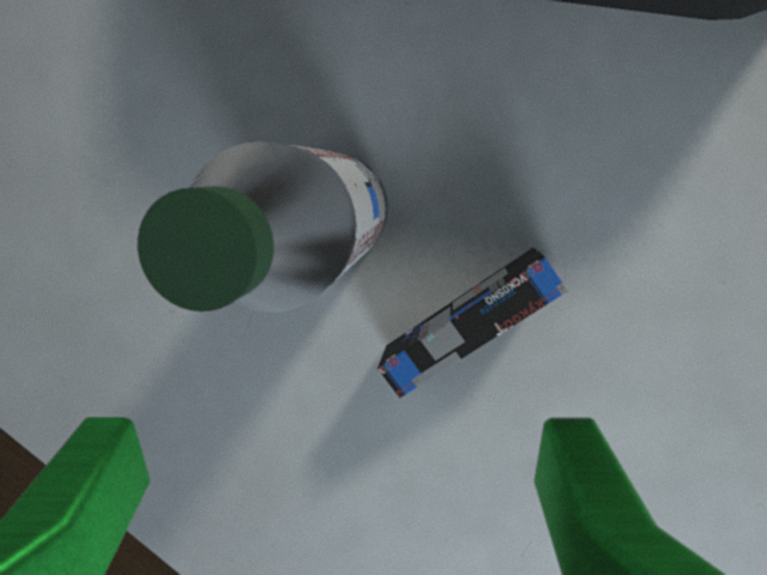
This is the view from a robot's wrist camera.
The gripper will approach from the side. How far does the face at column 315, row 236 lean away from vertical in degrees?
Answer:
25
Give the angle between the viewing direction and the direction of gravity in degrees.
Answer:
14
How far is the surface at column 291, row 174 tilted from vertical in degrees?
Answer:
25
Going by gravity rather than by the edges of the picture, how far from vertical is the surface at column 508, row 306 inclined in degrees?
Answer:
90
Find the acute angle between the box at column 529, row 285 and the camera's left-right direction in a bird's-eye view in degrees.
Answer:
36
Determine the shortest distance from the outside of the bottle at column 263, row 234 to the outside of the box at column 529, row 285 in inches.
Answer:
1.9
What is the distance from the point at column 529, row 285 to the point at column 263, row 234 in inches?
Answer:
5.7
